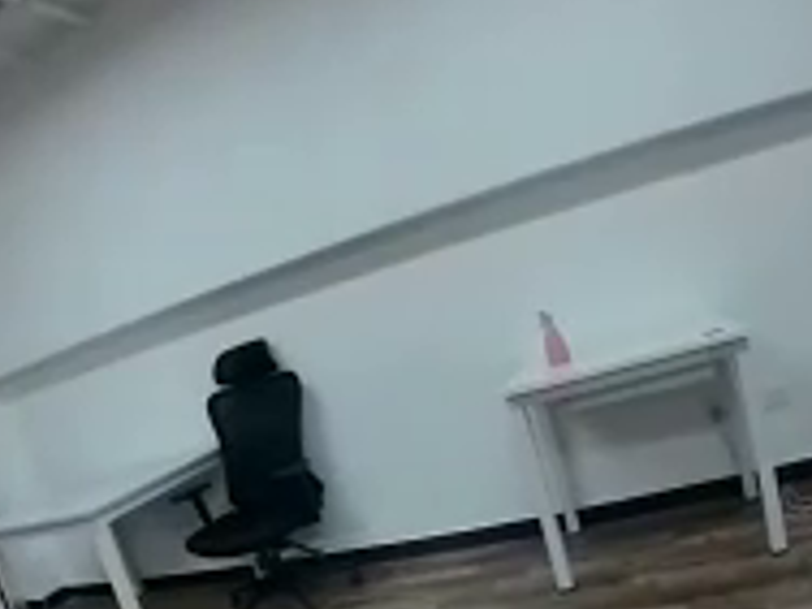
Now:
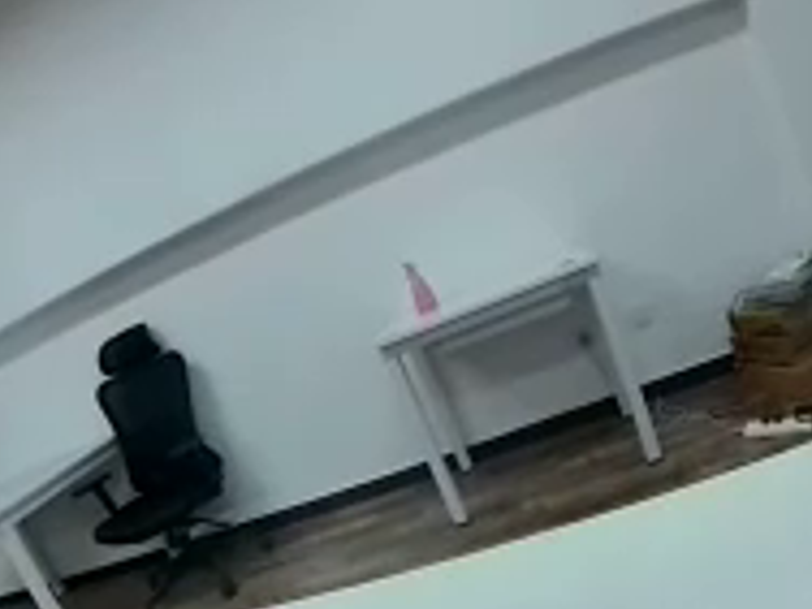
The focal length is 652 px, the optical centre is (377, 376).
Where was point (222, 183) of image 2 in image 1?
[362, 209]
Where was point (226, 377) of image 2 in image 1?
[341, 405]
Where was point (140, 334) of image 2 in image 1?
[259, 350]
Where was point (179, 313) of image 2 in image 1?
[302, 333]
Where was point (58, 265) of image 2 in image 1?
[187, 270]
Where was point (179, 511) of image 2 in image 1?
[273, 533]
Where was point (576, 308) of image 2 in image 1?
[716, 381]
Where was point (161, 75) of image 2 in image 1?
[314, 94]
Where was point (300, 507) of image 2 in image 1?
[397, 546]
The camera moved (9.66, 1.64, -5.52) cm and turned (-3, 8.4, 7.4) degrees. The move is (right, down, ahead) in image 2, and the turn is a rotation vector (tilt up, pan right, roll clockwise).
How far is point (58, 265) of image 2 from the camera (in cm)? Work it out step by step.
Match in image 1: (187, 270)
Lens distortion: too large to triangulate
Depth ≈ 252.6 cm
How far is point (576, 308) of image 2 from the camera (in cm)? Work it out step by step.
Match in image 1: (716, 381)
Lens distortion: too large to triangulate
Depth ≈ 231.6 cm
